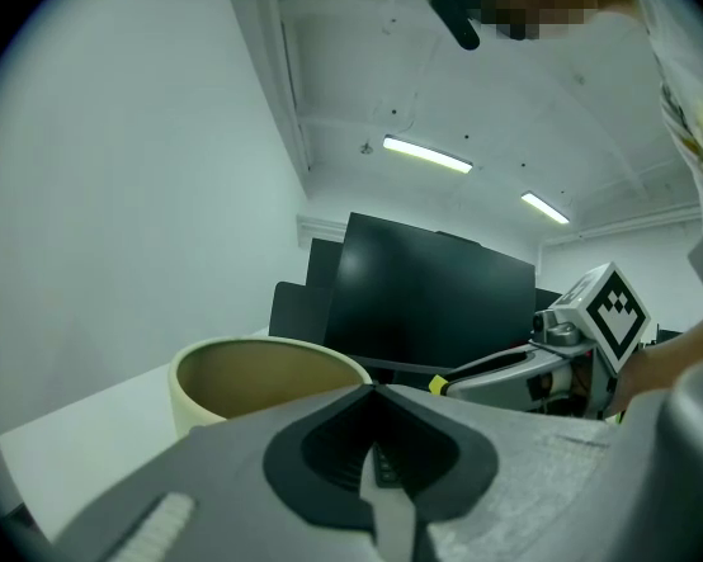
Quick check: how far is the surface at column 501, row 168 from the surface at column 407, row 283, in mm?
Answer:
About 3294 mm.
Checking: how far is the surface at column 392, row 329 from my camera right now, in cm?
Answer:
About 37.4 cm.
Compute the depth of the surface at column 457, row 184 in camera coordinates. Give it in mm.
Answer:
About 2838 mm.
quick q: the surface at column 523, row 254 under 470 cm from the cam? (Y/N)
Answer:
Y.
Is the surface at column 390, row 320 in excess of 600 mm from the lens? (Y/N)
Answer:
N.
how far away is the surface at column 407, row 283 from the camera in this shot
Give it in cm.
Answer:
About 39.0 cm.
